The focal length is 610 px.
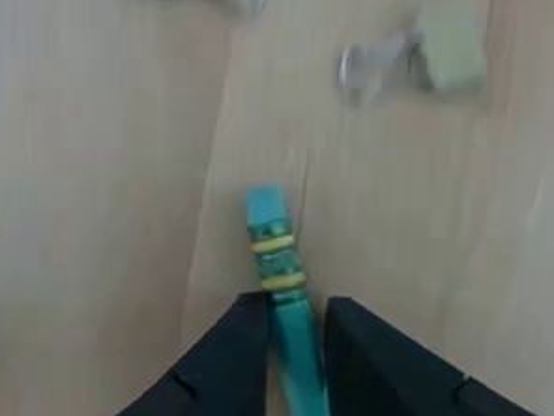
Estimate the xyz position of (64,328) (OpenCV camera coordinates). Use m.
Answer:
(-0.028, 0.016, 0.078)

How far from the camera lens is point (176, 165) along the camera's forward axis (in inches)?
3.17

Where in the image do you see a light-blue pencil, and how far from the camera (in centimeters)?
[277, 261], 8.1 centimeters

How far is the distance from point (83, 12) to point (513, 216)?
6.8cm

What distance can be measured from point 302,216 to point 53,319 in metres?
0.036

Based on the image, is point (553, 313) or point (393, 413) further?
point (553, 313)

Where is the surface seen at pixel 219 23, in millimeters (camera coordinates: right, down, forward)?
(-8, -25, 83)

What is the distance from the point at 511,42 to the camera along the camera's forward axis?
88mm

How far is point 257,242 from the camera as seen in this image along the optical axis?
8.0 cm

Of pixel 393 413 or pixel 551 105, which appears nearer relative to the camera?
pixel 393 413

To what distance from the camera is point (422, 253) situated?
0.085 metres

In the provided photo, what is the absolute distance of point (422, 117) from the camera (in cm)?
8.6

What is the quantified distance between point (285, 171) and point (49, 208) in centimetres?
3.2

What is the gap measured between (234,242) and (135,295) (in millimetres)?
15

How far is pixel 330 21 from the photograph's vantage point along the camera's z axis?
0.283ft

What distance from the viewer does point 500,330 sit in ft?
0.283

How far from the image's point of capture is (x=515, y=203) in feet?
0.286
